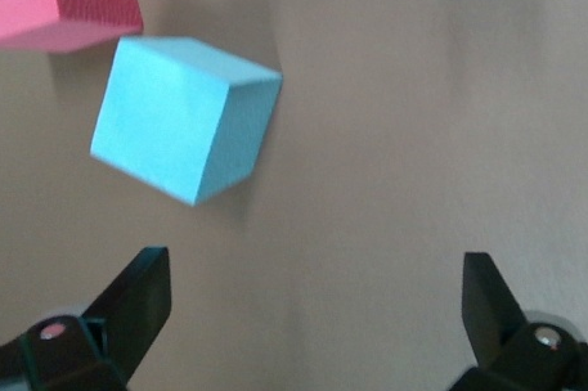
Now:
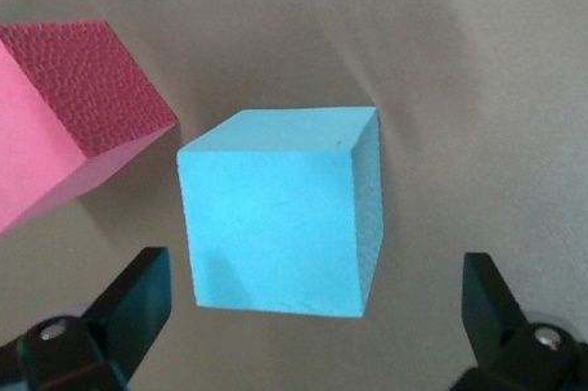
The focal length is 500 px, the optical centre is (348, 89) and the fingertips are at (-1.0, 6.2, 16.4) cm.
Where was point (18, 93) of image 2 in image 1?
out of view
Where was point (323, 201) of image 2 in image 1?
[200, 112]
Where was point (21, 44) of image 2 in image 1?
out of view
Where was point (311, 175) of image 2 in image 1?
[200, 90]
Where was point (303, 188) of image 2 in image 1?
[191, 97]
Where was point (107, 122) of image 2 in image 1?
[87, 1]
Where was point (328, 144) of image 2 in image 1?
[221, 76]
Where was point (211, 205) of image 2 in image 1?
[127, 83]
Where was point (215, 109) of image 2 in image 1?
[171, 30]
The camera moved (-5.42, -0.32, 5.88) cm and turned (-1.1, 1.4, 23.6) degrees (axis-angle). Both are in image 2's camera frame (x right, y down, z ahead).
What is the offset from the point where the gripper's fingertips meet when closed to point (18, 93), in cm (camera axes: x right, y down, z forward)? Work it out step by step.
Match in image 1: out of view, so can't triangulate
Depth by eye: about 17.3 cm
Right of the camera: about -11.6 cm
Down from the camera: about 0.1 cm
From the fingertips = (right, down, depth) - fingertips = (-11.6, 0.1, 17.3) - (-1.0, 6.2, 16.4) = (-10.6, -6.1, 0.9) cm
Is that point where the fingertips would close? no
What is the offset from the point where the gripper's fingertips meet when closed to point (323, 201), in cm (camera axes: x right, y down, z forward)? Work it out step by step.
Match in image 1: (200, 112)
Lens distortion: small
Without the rotation = (200, 112) rotated by (1.1, -1.4, -23.6) degrees = (207, 163)
Parallax in x = 207 - 323 = -116 px
Pixels from centre = 207 - 348 = -141 px
Depth = (focal length * move right - pixels from centre * move ahead) / parallax = (500 * (-5.42) - (-141) * 5.88) / (-116) = (-2710 - (-829.08)) / (-116) = -1880.92 / (-116) = 16.2 cm
Right of the camera = (x - centre x) * depth / focal length = (323 - 348) * 16.2 / 500 = -0.8 cm
Down from the camera = (y - centre y) * depth / focal length = (201 - 89) * 16.2 / 500 = 3.6 cm
From the fingertips = (right, down, depth) - fingertips = (-0.8, 3.6, 16.2) - (-1.0, 6.2, 16.4) = (0.2, -2.6, -0.2) cm
Is that point where the fingertips would close? no
